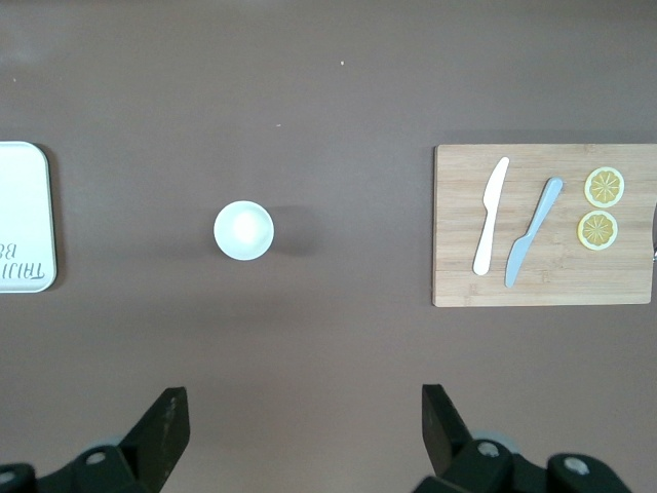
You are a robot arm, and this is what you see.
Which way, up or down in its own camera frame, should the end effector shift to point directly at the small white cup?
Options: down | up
up
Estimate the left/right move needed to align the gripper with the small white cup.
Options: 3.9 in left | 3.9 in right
3.9 in left
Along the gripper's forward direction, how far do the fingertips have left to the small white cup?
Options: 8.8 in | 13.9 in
13.9 in
